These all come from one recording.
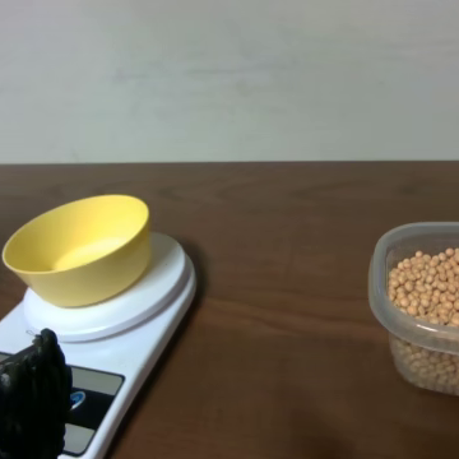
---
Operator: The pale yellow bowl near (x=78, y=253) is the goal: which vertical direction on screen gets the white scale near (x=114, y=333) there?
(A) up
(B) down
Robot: A
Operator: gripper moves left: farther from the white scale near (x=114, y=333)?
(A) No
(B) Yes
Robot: A
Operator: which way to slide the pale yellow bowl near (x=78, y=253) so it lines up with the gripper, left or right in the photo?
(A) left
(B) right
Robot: B
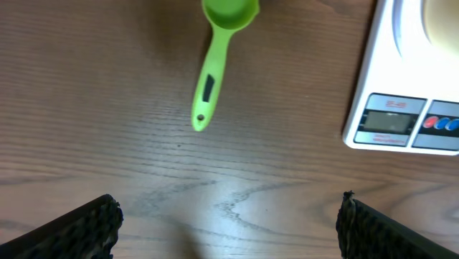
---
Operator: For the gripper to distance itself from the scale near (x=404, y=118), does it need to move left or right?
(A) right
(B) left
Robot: B
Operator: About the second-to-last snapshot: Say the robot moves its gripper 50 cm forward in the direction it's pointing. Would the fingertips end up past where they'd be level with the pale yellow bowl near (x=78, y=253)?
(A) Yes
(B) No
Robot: A
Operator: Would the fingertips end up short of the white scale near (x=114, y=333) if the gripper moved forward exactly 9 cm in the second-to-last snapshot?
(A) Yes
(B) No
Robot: A
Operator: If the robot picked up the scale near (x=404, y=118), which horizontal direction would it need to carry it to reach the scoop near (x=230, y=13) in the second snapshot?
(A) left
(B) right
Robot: A
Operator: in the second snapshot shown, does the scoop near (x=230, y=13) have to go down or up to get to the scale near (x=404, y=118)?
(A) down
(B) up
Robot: A
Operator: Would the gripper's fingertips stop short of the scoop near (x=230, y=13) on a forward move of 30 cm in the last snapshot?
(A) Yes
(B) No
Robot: B
